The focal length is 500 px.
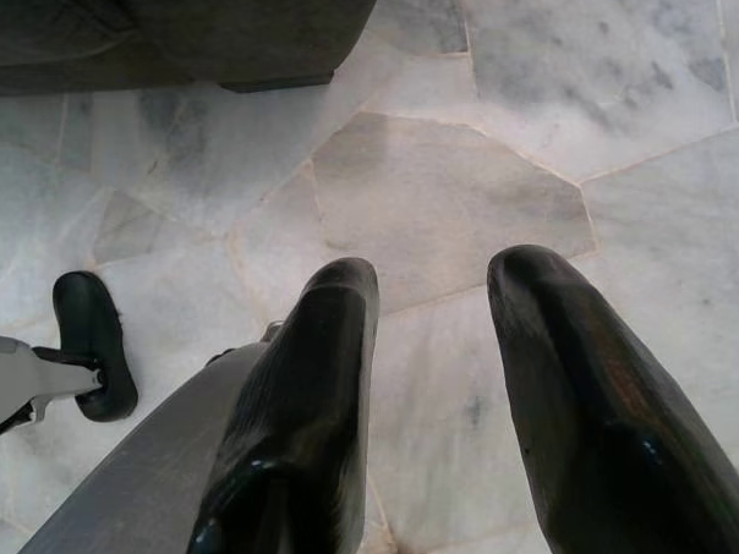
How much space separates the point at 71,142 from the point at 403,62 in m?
0.433

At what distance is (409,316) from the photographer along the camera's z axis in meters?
0.633

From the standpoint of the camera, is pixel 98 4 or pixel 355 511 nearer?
pixel 355 511

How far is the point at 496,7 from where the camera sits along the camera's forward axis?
2.041ft

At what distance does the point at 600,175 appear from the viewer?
63.5 centimetres

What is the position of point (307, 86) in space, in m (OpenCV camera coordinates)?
(-0.079, -0.243, 0.621)

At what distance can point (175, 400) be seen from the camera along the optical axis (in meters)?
0.167

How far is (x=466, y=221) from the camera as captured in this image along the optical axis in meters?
0.631

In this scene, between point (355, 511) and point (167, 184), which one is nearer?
point (355, 511)

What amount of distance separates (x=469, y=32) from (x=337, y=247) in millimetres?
323

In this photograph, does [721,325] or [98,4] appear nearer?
[98,4]

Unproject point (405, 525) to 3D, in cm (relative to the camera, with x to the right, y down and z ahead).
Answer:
(4.7, 32.3, 64.0)

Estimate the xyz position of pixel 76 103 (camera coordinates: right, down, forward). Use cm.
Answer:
(-37.1, -22.0, 61.4)

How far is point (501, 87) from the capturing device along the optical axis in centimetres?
62.7

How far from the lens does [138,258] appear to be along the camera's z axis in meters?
0.628

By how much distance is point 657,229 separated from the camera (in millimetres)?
640

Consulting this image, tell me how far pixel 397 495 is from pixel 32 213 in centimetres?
59.3

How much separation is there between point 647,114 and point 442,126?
0.269 metres

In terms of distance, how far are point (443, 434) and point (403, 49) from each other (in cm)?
49.7

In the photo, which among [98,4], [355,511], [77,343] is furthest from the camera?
[77,343]

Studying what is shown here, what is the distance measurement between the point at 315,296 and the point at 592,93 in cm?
67.2

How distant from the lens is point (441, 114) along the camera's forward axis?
627mm

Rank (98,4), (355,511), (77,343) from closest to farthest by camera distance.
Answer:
(355,511) < (98,4) < (77,343)
